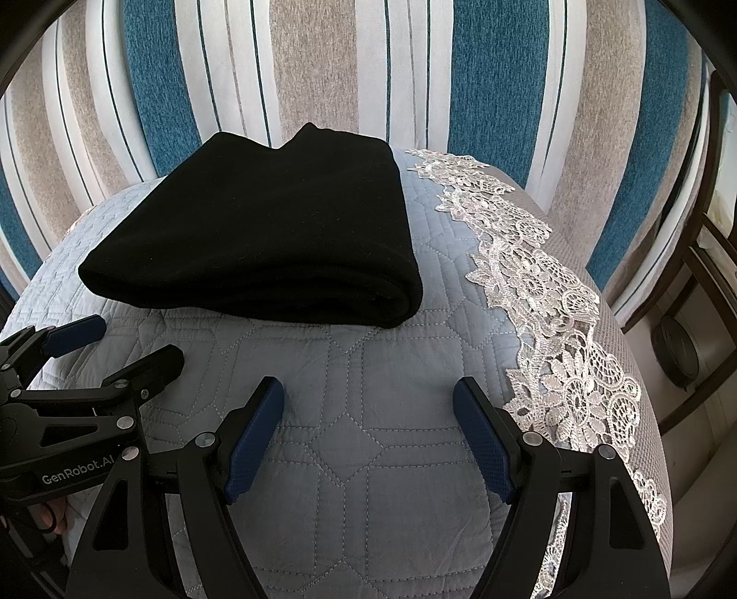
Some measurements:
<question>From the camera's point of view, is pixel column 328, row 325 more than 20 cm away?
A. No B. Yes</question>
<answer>A.</answer>
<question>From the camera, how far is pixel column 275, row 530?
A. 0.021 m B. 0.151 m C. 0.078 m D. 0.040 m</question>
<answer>C.</answer>
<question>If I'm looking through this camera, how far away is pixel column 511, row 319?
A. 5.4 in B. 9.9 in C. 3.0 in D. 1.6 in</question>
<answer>A.</answer>
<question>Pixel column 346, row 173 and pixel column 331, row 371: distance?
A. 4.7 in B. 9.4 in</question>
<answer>A.</answer>
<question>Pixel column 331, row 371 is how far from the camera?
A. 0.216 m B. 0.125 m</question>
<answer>B.</answer>
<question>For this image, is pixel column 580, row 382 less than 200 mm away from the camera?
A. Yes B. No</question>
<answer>A.</answer>
